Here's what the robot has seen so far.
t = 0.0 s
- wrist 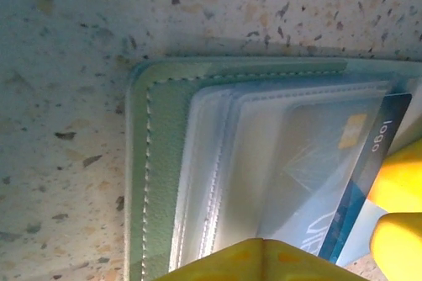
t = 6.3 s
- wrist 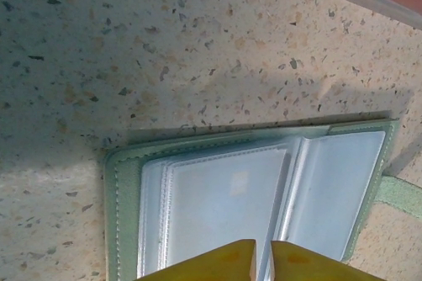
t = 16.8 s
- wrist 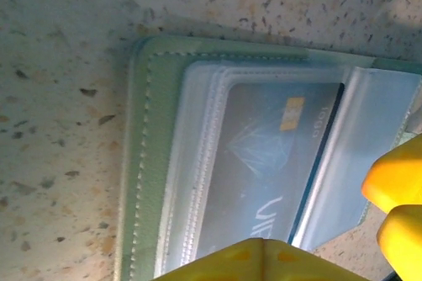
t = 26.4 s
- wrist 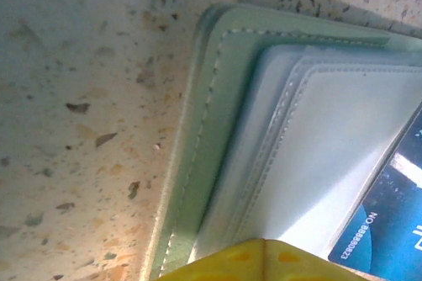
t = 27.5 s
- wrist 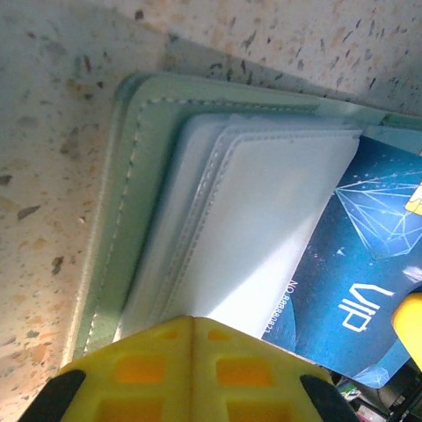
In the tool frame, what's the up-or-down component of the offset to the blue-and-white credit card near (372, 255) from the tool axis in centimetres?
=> up 0.9
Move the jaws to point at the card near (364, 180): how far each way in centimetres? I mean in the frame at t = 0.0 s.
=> right 3.7 and up 0.3
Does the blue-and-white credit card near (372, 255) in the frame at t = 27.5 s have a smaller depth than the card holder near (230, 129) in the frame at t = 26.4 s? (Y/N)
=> N
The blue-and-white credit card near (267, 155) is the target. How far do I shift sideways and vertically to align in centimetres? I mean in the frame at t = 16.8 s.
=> right 0.1 and up 2.0
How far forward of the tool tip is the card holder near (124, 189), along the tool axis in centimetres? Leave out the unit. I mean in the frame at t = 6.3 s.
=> 2.0
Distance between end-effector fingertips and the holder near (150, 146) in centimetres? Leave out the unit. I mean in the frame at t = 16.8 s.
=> 4.5
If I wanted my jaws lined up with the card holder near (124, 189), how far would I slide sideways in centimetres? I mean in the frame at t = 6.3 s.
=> left 4.6
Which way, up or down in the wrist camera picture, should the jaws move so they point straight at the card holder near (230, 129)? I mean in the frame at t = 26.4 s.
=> up
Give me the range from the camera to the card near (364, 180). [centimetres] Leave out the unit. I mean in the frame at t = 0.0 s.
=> 12.2
